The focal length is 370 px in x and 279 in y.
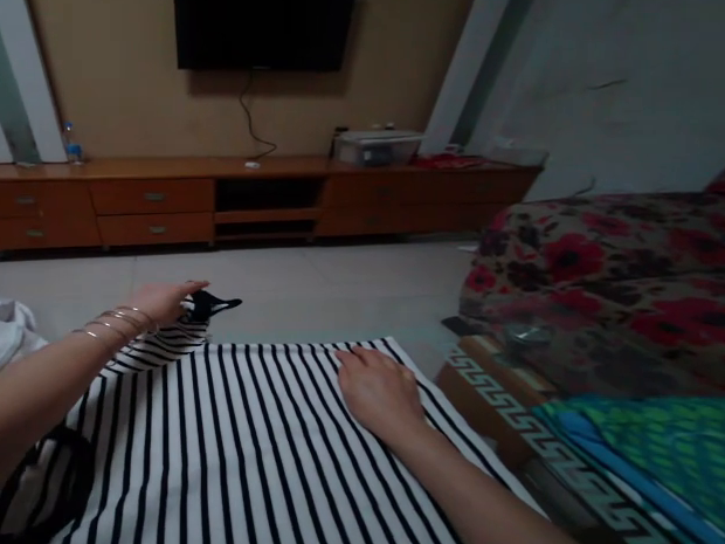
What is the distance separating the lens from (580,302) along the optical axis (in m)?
0.984

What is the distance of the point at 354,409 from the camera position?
399 millimetres

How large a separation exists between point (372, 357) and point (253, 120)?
1801 mm

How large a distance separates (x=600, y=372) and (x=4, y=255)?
2.200 meters

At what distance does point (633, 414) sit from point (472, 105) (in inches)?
83.38

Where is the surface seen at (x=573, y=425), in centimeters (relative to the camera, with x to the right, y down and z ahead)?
(19.5, 20.4, 45.7)

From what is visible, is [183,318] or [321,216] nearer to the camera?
[183,318]

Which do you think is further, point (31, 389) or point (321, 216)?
point (321, 216)

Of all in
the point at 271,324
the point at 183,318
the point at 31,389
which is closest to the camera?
the point at 31,389

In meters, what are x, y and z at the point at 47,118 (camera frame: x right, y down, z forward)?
(-1.273, -0.886, 1.228)

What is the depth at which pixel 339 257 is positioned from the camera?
79.62 inches

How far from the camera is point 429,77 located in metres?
2.109

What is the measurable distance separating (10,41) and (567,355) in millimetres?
2227

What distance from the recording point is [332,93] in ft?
6.233

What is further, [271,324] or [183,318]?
[271,324]

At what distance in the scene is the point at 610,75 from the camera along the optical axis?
73.06 inches

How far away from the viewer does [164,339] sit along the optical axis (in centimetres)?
42.9

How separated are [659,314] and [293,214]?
1220 millimetres

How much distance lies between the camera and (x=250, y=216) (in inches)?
63.06

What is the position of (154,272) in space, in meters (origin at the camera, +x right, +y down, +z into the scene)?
(-0.981, -0.007, 1.584)

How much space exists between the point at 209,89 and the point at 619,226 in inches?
64.26

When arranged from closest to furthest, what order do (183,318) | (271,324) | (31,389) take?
(31,389) < (183,318) < (271,324)

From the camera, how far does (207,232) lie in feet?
5.173
